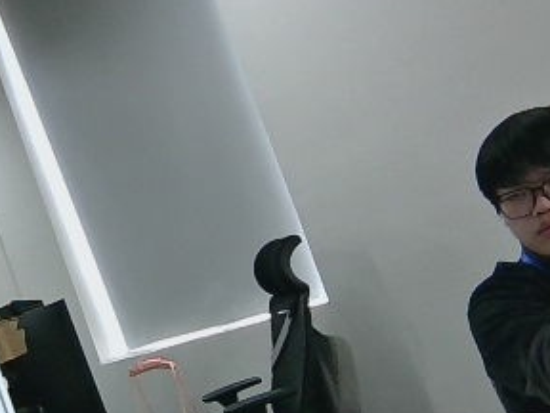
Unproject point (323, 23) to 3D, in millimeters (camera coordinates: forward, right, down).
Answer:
(3264, 169, -655)

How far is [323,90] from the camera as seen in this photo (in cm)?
332.5

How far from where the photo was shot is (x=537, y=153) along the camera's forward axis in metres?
1.502

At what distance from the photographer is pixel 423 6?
2977 millimetres

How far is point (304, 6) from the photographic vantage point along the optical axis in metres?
3.310

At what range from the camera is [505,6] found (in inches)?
109.90

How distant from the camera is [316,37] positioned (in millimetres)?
3304

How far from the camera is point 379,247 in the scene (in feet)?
10.813

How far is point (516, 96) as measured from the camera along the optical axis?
282.2 centimetres

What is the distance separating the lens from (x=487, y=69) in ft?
9.408

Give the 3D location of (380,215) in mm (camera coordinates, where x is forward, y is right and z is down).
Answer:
(3259, 376, 33)

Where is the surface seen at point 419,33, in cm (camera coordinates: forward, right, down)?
(300.9, 46.4, -56.3)
